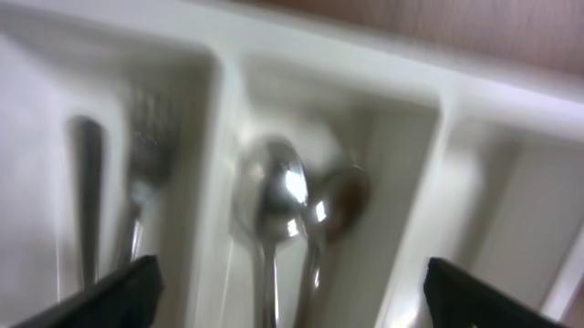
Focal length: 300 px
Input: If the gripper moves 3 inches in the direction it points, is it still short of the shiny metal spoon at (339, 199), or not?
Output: Yes.
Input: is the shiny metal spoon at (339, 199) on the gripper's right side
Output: Yes.
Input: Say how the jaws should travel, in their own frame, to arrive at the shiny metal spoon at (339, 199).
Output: Right by 1.3 inches, down by 1.3 inches, forward by 3.8 inches.
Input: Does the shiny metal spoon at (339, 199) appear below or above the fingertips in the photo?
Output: Above.
